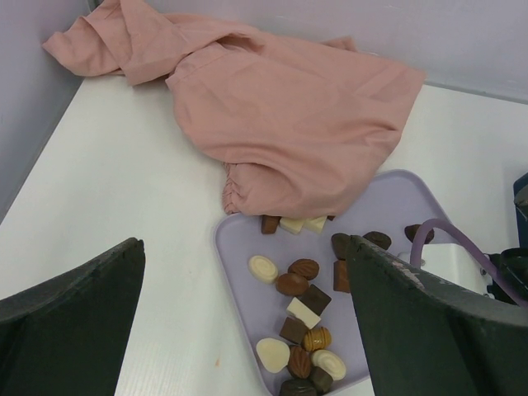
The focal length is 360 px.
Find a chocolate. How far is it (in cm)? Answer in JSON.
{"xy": [293, 285], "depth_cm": 39.4}
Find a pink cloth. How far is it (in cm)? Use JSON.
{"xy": [293, 106], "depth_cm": 48.8}
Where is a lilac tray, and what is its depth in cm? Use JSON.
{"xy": [395, 205], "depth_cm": 48.2}
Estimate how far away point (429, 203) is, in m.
0.488
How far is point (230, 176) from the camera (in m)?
0.438
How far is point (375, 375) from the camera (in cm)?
11.6
